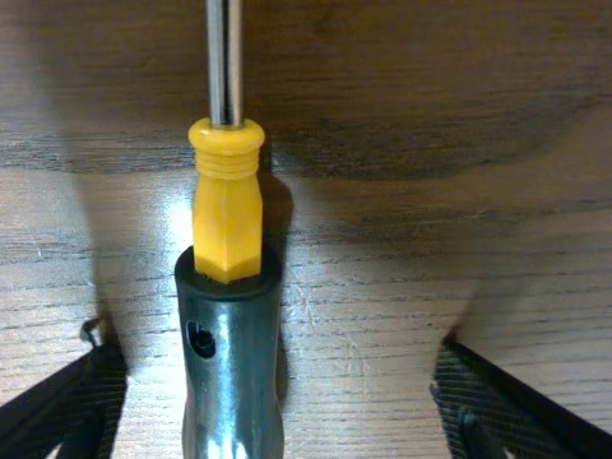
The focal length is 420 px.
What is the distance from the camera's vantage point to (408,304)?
0.290ft

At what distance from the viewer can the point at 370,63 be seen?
62mm

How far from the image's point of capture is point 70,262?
0.257 ft

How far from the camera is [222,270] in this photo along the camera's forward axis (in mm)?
64

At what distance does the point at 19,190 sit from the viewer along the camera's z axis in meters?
0.07

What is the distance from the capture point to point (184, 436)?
0.09m

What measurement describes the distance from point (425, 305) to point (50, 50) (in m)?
0.08

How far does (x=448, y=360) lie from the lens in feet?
0.30

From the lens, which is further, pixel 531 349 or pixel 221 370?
pixel 531 349

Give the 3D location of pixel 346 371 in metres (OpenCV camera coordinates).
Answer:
(0.009, 0.034, 0.099)

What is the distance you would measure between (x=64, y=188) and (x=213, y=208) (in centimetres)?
3.1

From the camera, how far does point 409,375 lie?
10.1cm

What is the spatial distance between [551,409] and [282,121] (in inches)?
2.55

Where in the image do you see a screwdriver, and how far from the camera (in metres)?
(227,242), 0.062 metres

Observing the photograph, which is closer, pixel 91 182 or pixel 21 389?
pixel 91 182

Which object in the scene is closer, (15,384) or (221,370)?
(221,370)

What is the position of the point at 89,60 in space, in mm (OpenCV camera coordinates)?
(-32, -25, 59)

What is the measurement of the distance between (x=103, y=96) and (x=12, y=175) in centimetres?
2.3
